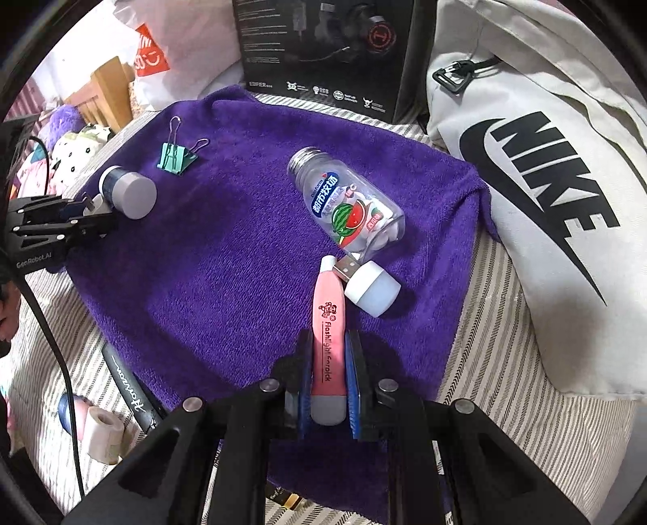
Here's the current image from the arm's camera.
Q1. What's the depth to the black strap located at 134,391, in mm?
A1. 108

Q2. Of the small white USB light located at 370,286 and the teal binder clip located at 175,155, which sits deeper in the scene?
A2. teal binder clip

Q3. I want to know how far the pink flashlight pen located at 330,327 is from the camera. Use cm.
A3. 11.8

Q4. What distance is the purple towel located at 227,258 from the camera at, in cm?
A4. 14.6

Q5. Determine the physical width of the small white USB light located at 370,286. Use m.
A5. 0.022

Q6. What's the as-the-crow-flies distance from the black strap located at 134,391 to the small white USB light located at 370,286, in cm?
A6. 15.9

